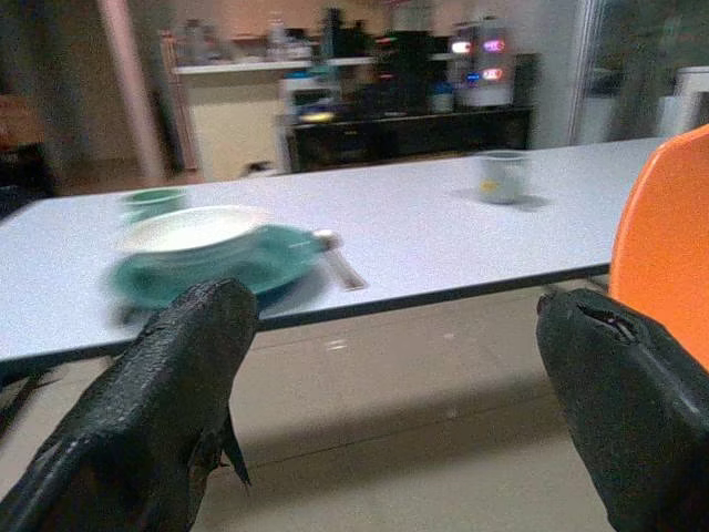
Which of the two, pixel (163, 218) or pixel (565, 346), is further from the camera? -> pixel (163, 218)
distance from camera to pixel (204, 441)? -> 7.0 cm
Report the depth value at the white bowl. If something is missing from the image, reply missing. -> 52.4 cm
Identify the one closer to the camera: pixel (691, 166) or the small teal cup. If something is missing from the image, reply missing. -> pixel (691, 166)
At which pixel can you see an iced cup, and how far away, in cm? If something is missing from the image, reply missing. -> missing
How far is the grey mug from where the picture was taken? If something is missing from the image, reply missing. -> 74.6 cm
